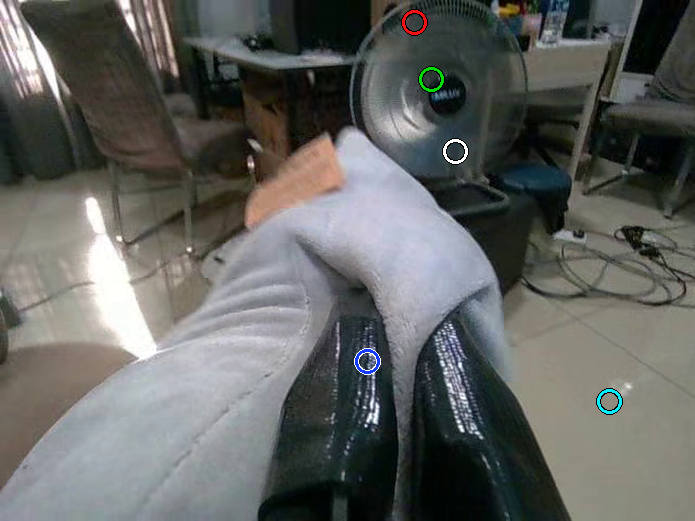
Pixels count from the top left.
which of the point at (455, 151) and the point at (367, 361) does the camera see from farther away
The point at (455, 151).
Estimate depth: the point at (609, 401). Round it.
1.00m.
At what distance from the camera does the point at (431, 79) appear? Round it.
1.02m.
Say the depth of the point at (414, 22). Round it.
1.01m.
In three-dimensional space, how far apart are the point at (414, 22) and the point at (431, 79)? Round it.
0.13m.
